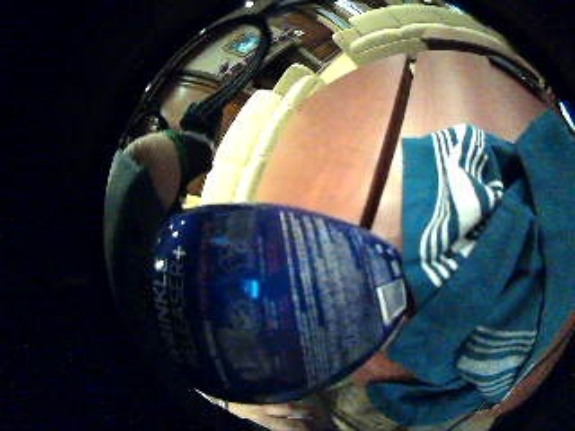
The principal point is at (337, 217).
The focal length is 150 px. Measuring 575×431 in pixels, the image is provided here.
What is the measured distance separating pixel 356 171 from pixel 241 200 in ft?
3.42

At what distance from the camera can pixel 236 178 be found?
111.9 cm

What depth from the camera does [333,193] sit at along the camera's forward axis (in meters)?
0.23

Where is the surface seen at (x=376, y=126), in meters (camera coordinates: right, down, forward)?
(0.067, -0.156, 0.216)

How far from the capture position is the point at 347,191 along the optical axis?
0.22 meters

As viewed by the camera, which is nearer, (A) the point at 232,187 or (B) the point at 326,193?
(B) the point at 326,193

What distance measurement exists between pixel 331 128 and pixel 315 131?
0.06 m

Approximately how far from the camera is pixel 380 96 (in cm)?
23.3

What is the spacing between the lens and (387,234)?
162 mm

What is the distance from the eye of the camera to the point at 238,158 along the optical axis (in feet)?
3.65

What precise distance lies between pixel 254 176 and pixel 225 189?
1.417ft

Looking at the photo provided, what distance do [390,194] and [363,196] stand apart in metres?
0.04

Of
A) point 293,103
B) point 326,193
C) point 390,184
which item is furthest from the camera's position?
point 293,103

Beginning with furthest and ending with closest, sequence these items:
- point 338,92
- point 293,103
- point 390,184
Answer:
point 293,103
point 338,92
point 390,184

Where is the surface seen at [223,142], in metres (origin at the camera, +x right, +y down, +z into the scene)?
(-1.156, -0.761, 1.071)

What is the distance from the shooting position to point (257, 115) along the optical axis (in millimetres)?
1122

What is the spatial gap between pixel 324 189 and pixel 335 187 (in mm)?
24

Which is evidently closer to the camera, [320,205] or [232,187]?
[320,205]

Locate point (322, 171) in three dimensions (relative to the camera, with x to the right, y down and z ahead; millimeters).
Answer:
(-28, -86, 267)

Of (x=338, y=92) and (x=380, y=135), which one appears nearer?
(x=380, y=135)

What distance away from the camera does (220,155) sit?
106.7 cm

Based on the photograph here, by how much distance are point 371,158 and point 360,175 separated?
1.19 inches

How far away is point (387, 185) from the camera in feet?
0.58
